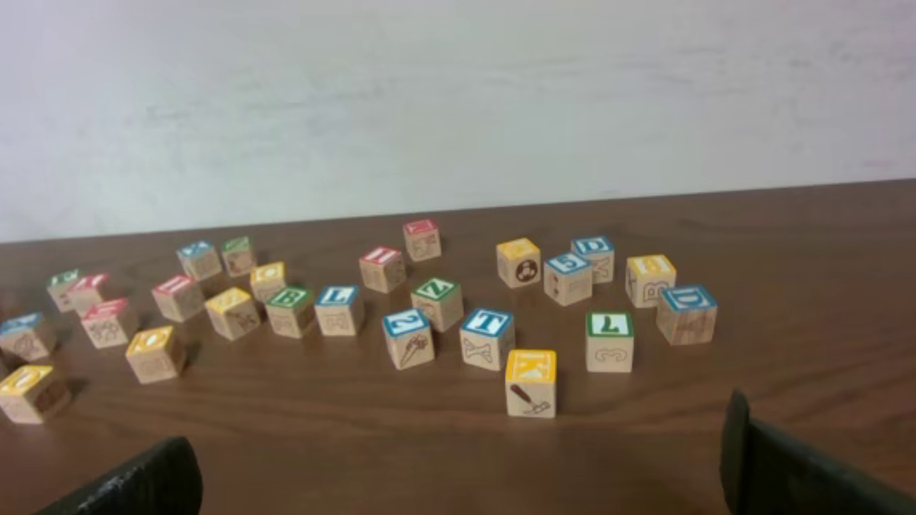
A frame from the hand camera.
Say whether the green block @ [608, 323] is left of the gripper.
Nope.
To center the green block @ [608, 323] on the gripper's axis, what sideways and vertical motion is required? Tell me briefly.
You'd move 0.106m right and 0.096m down.
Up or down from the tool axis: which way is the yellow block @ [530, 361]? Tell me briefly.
Move the gripper down.
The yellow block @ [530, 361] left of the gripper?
Nope.
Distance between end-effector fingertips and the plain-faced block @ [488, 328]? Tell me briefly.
About 0.267m straight-line.
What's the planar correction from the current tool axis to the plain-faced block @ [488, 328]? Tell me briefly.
Move the gripper 0.026m right and 0.105m down.
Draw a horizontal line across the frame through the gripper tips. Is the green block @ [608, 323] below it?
Nope.
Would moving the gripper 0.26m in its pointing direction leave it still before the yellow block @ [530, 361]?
Nope.
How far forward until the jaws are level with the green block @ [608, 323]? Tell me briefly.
Roughly 0.236m ahead of the tips.
